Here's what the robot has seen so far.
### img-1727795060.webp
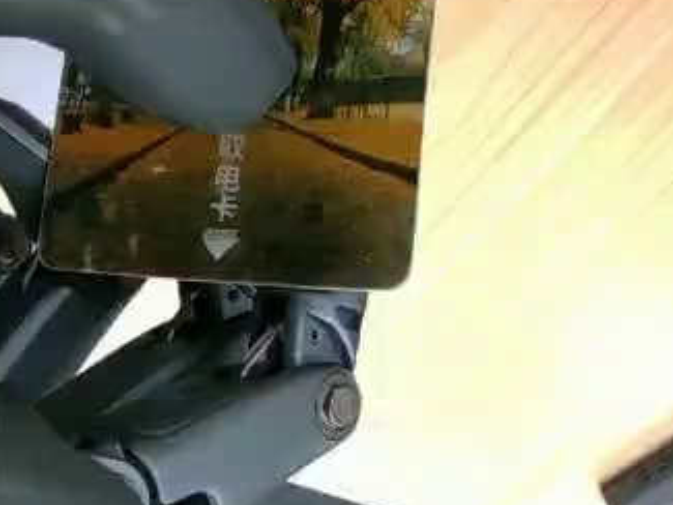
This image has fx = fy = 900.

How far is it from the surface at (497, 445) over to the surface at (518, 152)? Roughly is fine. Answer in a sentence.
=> My estimate is 16 centimeters.
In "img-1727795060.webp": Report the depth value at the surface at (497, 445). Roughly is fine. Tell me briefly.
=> 38 centimeters from the camera.
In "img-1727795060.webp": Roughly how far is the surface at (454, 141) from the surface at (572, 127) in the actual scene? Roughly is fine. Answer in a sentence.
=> The distance is about 4 centimeters.
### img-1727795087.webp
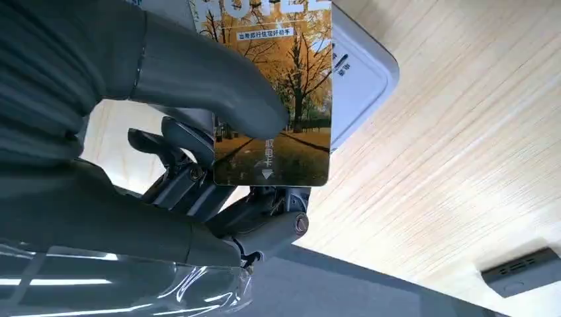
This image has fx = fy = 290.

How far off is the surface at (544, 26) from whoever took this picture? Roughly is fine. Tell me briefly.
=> Estimated at 13 centimeters.
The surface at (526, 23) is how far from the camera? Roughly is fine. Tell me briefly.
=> About 13 centimeters.
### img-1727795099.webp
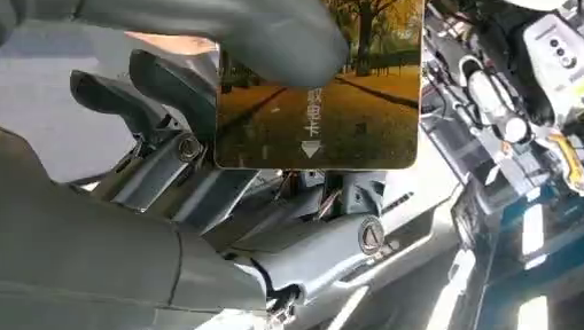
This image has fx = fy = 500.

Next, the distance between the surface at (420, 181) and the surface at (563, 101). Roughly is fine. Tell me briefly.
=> Straight line: 499 centimeters.
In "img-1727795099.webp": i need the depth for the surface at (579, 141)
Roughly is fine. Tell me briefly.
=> 179 centimeters or so.
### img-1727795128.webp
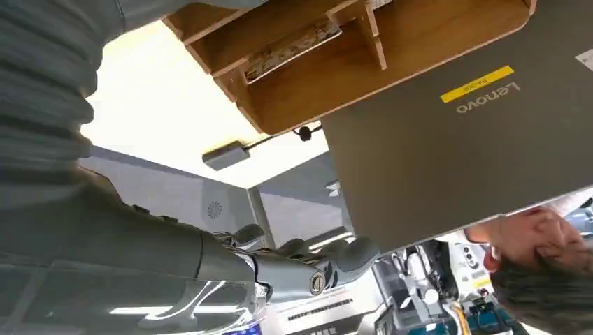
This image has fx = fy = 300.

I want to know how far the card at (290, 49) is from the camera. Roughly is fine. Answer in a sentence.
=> It's about 16 centimeters away.
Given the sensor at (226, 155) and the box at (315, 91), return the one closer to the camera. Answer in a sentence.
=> The box sits closer.
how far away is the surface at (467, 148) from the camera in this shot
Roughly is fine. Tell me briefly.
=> 30 centimeters, roughly.
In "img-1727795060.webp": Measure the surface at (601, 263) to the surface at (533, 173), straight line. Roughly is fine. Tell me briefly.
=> Estimated: 6 centimeters.
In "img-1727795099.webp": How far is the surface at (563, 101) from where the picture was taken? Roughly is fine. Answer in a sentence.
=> I'd estimate 170 centimeters.
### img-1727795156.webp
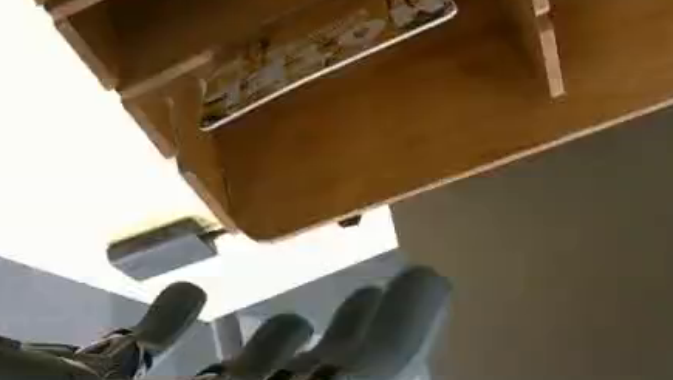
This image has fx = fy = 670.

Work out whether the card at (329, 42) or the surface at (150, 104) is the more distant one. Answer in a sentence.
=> The surface at (150, 104) sits farther back.
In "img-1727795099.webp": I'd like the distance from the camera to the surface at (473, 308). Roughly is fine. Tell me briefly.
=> Somewhere near 387 centimeters.
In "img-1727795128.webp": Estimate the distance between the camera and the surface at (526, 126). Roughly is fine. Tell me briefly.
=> About 28 centimeters.
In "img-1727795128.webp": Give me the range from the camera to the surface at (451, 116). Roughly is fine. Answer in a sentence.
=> It's about 32 centimeters away.
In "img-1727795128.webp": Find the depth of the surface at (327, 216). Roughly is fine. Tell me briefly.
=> Looks like 435 centimeters.
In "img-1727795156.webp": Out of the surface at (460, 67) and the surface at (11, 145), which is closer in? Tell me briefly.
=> Going with the surface at (460, 67).
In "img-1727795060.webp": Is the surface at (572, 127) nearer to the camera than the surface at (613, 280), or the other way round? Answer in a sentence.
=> The surface at (572, 127) is closer to the camera.
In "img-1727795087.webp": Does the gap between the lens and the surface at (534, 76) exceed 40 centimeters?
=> No.
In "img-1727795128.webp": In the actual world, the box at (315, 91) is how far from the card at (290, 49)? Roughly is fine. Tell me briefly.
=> 6 centimeters or so.
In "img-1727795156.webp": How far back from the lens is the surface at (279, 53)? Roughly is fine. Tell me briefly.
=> Roughly 15 centimeters from the viewpoint.
